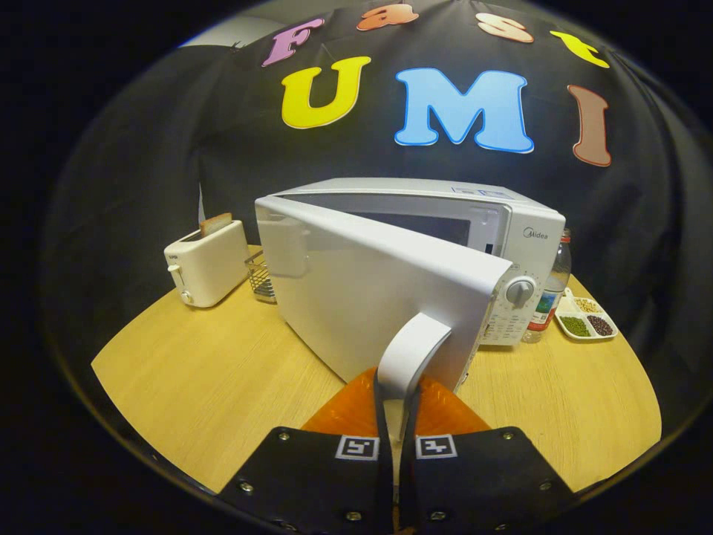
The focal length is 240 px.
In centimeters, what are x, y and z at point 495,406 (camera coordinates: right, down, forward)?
(16.5, 20.0, 21.9)

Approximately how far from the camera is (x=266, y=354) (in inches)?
14.12

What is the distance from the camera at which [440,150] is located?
1.714 feet

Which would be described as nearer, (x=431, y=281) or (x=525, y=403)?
(x=431, y=281)

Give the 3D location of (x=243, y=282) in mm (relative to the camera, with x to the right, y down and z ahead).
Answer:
(-302, 43, 601)

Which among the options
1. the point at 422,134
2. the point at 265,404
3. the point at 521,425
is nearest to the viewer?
the point at 521,425

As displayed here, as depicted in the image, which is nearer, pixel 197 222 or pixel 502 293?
pixel 502 293

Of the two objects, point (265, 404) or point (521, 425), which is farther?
point (265, 404)

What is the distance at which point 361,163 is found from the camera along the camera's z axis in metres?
0.627

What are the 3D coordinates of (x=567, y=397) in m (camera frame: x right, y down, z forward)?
(0.276, 0.205, 0.186)

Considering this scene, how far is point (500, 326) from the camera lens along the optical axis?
291mm

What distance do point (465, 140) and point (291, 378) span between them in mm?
674

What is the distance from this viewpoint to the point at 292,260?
259 mm

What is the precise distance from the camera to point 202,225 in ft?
1.582

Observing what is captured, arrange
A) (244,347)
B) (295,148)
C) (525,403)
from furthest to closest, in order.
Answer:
(295,148), (244,347), (525,403)

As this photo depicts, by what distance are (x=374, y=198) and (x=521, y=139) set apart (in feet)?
1.558

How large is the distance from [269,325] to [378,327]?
32.9 centimetres

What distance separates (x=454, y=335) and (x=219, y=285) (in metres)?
0.561

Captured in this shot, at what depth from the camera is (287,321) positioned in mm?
388

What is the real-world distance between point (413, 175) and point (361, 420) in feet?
2.058

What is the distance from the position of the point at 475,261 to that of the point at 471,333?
42 mm

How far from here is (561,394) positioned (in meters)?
0.196

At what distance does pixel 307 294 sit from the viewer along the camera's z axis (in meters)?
0.260
